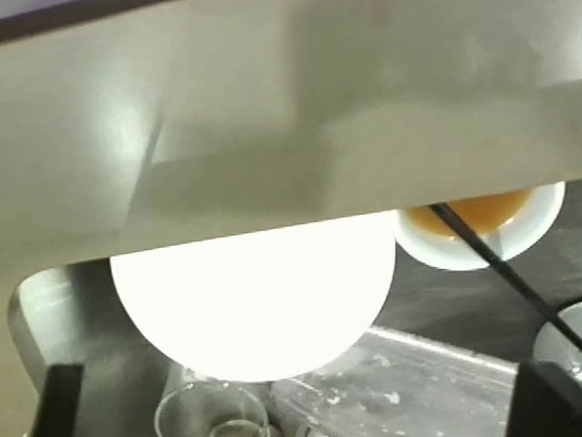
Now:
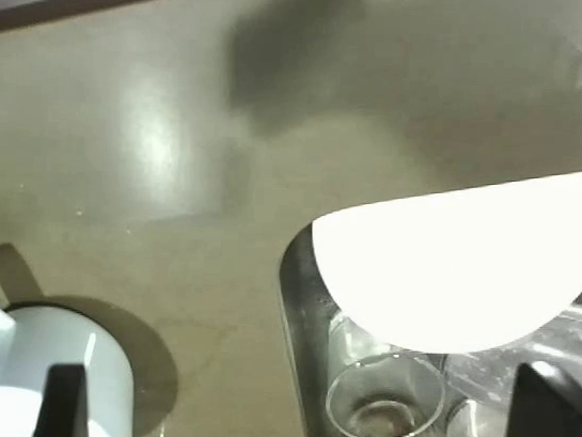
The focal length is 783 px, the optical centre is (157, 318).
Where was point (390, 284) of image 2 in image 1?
[190, 318]
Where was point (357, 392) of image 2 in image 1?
[208, 412]
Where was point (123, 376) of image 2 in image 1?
out of view
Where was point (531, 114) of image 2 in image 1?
[193, 183]
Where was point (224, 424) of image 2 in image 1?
out of view
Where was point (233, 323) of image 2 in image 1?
out of view
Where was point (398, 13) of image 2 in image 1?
[50, 95]
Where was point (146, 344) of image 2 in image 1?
out of view
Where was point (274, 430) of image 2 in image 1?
out of view
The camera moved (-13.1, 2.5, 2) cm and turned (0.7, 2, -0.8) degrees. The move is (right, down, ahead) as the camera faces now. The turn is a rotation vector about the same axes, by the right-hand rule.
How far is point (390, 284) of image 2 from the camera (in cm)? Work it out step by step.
In image 1: (190, 318)
Lens distortion: small
Corrected for the turn = (190, 318) rotated by (-0.7, -2, 0.8) degrees = (163, 328)
Parallax in x = 163 - 390 = -227 px
Pixels from centre = 163 - 157 = 6 px
Depth = (focal length * move right - pixels from centre * move ahead) / parallax = (783 * (-13.1) - 6 * 2) / (-227) = (-10257.3 - 12) / (-227) = -10269.3 / (-227) = 45.2 cm
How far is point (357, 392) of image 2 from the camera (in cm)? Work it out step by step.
In image 1: (208, 412)
Lens distortion: small
Corrected for the turn = (208, 412) rotated by (-0.7, -2, 0.8) degrees = (179, 422)
Parallax in x = 179 - 357 = -178 px
Pixels from centre = 179 - 157 = 22 px
Depth = (focal length * move right - pixels from centre * move ahead) / parallax = (783 * (-13.1) - 22 * 2) / (-178) = (-10257.3 - 44) / (-178) = -10301.3 / (-178) = 57.9 cm
